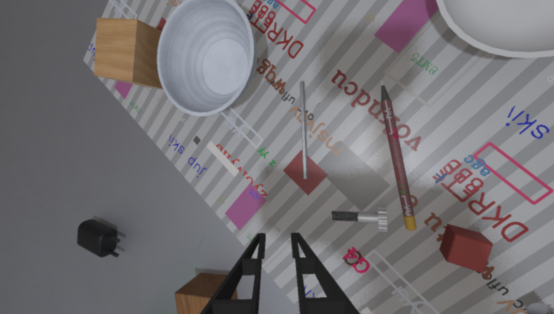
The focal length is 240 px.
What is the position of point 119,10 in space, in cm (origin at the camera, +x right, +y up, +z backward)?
(-17.4, 16.2, -26.8)

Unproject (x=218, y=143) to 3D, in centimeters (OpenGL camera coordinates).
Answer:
(-5.6, 1.3, -23.1)

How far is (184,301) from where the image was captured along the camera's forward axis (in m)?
0.215

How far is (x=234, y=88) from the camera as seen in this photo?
0.704ft

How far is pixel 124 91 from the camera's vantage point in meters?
0.275

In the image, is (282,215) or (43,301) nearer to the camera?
(282,215)

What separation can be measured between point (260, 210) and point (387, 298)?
12.3cm

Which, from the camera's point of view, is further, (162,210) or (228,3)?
(162,210)

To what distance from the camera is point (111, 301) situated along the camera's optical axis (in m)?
0.316

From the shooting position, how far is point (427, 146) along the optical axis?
163 millimetres

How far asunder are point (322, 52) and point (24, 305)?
610 mm

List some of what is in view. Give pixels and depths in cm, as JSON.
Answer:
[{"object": "cube", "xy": [465, 247], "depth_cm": 14.2}, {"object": "bowl", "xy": [206, 54], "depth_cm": 22.4}, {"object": "block", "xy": [196, 296], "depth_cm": 20.9}, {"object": "charger", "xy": [97, 238], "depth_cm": 28.2}, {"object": "bolt", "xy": [364, 217], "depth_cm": 17.0}, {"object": "pen", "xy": [397, 160], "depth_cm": 16.5}]

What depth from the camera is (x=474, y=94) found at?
0.495 feet

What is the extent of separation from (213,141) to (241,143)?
0.103 ft

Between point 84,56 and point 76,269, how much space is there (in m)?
0.289

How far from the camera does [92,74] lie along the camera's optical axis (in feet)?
0.971

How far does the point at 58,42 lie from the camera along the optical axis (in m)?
0.317

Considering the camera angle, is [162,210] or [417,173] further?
[162,210]
